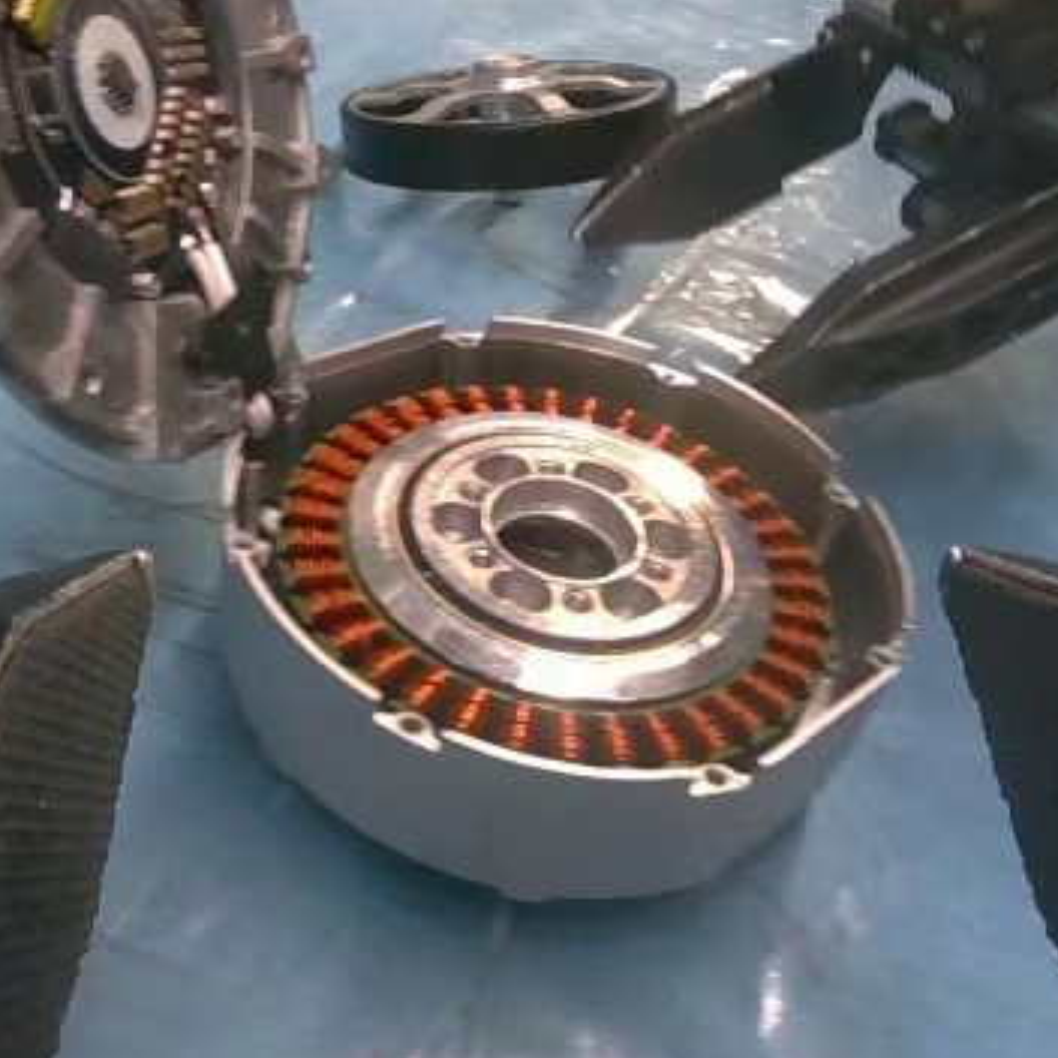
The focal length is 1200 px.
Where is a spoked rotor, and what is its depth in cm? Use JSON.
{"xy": [512, 115], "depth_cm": 26.8}
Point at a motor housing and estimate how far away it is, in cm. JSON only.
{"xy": [560, 614], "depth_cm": 14.5}
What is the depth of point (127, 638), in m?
0.101
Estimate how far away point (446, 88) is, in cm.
28.6
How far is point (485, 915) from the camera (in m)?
0.147
